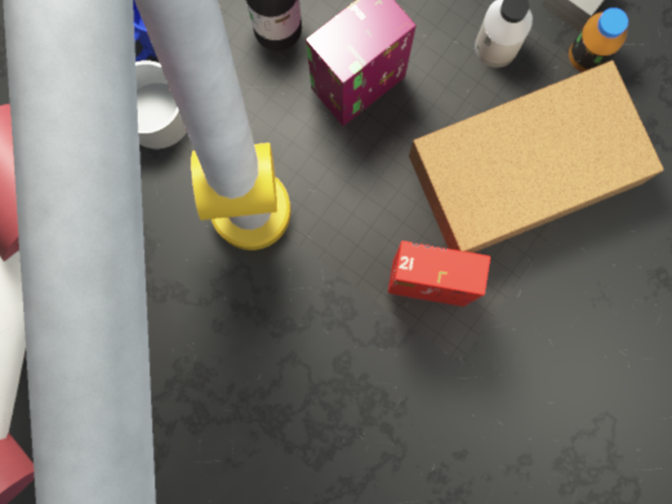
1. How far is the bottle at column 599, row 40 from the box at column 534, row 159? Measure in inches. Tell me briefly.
Somewhere around 6.0 inches.
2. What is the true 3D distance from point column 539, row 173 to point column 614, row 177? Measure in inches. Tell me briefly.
Estimated: 3.3 inches.
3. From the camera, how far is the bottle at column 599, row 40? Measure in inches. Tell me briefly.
About 43.8 inches.
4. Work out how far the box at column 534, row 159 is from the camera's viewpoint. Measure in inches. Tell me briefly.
About 43.6 inches from the camera.
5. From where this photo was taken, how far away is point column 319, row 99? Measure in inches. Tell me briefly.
47.3 inches.
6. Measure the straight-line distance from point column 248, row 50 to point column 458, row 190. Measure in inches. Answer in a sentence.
The distance is about 12.6 inches.
